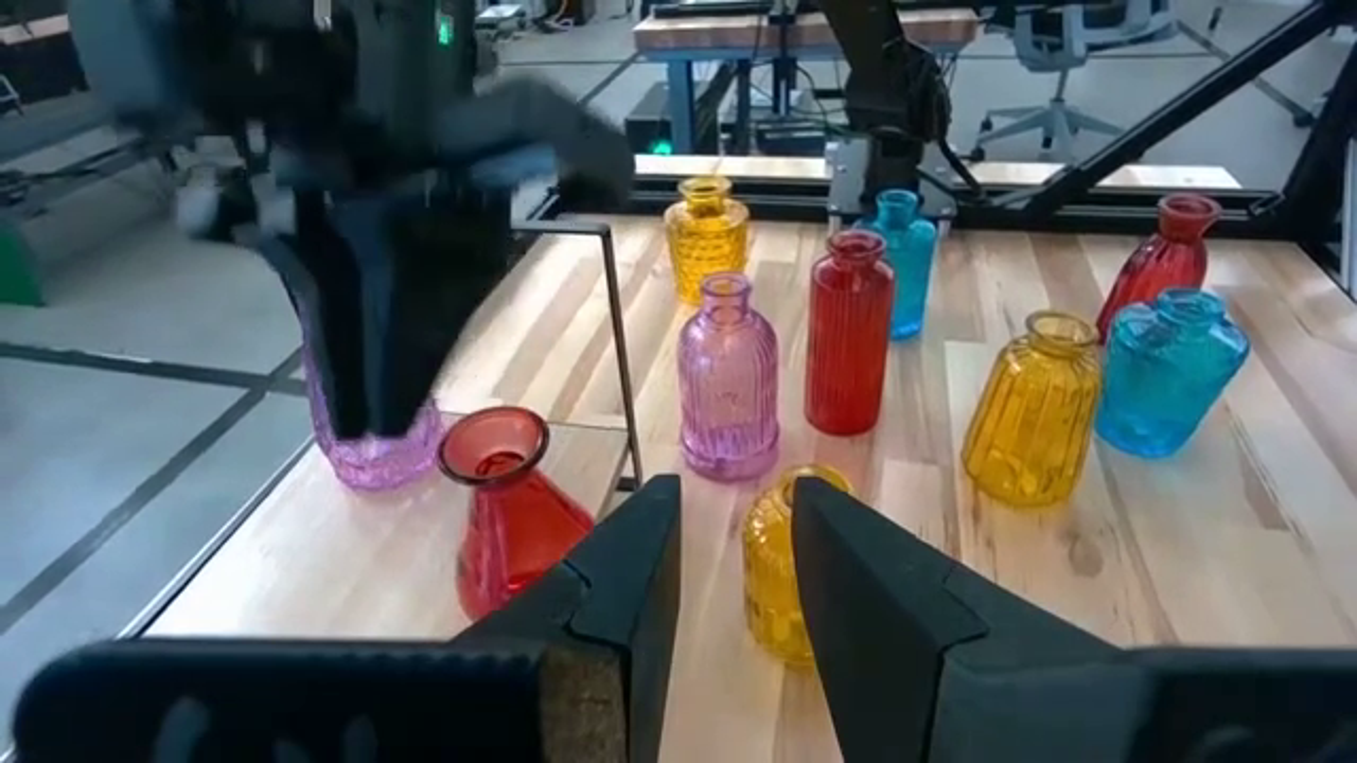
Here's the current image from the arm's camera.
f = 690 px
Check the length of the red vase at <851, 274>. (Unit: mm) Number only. 134
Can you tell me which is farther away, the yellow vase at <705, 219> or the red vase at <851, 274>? yellow vase
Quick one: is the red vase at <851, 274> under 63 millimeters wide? Yep
